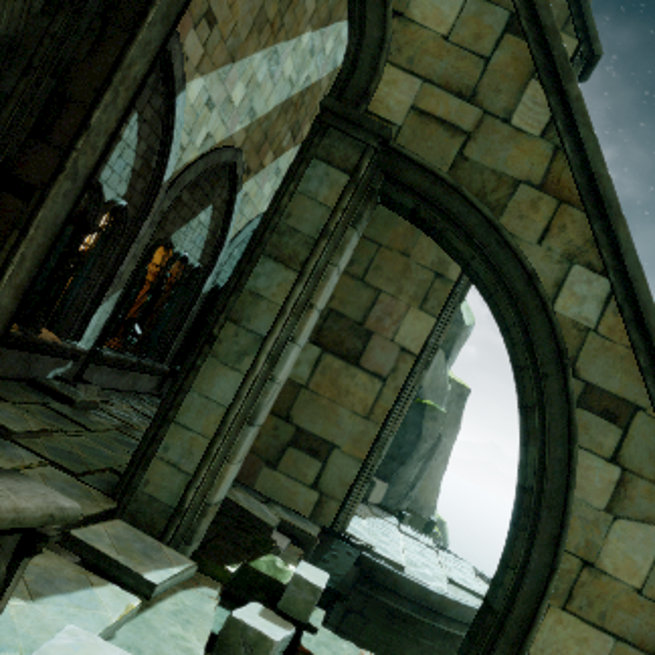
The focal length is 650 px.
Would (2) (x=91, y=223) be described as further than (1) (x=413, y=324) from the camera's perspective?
No

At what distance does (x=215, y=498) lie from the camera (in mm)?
6573

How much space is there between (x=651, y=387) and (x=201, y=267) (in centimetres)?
1076

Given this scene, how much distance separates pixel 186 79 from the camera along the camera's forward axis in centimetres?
1090

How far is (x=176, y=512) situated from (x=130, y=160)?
6.25 meters

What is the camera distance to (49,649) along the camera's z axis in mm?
3376

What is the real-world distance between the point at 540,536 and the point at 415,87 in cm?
476

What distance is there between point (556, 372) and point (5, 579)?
17.0 feet

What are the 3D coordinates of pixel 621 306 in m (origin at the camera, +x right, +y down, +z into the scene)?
(2.97, -0.20, 6.31)

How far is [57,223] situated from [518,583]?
6.35 m

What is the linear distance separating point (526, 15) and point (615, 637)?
6.37 metres

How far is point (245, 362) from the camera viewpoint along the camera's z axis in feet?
21.4

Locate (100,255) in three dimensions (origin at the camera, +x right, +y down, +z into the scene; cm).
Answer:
(-367, -111, 1104)

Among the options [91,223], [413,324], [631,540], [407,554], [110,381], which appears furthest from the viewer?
[110,381]

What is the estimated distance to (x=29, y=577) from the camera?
14.6 ft

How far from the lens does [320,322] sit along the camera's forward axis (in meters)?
10.9

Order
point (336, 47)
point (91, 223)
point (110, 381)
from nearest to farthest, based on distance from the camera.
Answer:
point (91, 223)
point (110, 381)
point (336, 47)

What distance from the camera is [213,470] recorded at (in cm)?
654

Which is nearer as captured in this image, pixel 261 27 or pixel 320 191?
pixel 320 191

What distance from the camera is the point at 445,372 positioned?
18356mm

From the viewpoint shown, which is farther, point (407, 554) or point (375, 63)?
point (407, 554)

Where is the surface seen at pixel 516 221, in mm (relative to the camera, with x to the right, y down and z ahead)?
(1949, -1060, 6578)

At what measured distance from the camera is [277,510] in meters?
10.1
